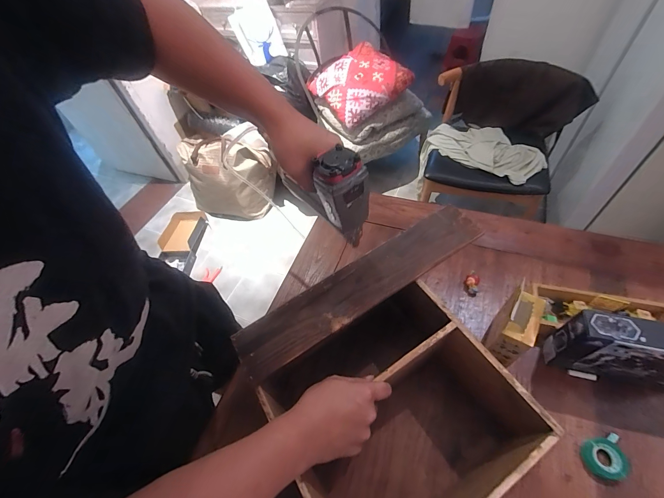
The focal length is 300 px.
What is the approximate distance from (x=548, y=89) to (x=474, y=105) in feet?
0.961

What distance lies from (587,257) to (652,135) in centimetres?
101.6

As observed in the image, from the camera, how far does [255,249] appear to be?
177.8cm

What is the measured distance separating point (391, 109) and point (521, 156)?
66.4 centimetres

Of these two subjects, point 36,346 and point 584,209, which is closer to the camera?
point 36,346

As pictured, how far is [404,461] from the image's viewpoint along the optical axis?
0.480m

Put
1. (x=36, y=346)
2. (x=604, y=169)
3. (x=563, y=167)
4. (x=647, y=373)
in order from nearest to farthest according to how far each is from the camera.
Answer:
1. (x=36, y=346)
2. (x=647, y=373)
3. (x=604, y=169)
4. (x=563, y=167)

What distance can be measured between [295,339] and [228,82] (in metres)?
0.354

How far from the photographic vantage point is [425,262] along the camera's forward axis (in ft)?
1.578

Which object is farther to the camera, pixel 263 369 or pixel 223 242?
pixel 223 242

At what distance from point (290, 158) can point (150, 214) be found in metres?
2.006

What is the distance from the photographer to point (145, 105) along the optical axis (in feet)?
5.880

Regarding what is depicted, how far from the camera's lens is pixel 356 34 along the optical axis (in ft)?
6.155

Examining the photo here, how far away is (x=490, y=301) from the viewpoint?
620mm

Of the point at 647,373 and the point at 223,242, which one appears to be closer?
the point at 647,373

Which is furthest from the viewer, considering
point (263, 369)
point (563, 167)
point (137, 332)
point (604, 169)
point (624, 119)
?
point (563, 167)

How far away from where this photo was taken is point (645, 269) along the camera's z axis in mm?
629

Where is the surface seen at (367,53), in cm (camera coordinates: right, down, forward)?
(18.6, -101.7, 155.7)

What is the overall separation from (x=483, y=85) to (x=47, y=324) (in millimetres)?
1681

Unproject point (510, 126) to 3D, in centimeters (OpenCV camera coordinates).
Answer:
(79.8, -54.7, 133.6)

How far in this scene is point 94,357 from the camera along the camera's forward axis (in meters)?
0.293

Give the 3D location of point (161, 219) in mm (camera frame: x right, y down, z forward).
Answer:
(-1144, -198, 2012)

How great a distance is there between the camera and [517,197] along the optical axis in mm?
1236
